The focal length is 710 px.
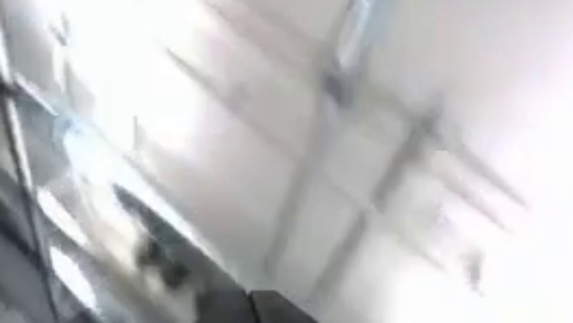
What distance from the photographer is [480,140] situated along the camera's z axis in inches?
86.25

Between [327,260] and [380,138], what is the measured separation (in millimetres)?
687

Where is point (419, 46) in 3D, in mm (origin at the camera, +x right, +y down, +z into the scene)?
(373, -329, 2138)

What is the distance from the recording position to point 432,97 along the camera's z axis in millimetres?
2207

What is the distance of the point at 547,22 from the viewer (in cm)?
189.3

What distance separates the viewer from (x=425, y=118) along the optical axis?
2254 millimetres

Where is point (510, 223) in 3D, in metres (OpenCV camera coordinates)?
(0.682, 0.196, 2.288)

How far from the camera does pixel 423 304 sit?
271.2 centimetres

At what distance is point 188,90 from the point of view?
2819 millimetres

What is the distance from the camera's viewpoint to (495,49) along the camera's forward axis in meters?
2.010

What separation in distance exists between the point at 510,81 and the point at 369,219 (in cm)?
79.2

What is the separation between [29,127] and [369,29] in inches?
88.65

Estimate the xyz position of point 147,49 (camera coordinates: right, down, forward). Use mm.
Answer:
(-571, -453, 2831)

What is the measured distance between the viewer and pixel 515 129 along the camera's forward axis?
211.0 centimetres

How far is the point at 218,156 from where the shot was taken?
292.8 cm

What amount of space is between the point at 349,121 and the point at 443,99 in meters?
0.358
